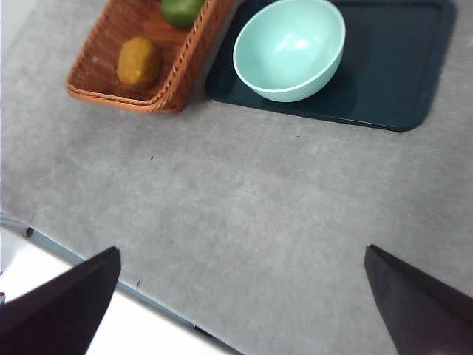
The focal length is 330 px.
Estimate how far from the lens the golden oval fruit at (138, 62) is.
1: 213.8 cm
2: 73.9 cm
3: 125.7 cm
4: 43.4 cm
Answer: 4
What would it take, sideways and vertically, for the arm to point at the golden oval fruit at (138, 62)?
1: right by 13.5 cm / up by 5.3 cm
2: right by 13.5 cm / down by 5.3 cm
3: left by 13.5 cm / up by 5.3 cm
4: left by 13.5 cm / down by 5.3 cm
Answer: 3
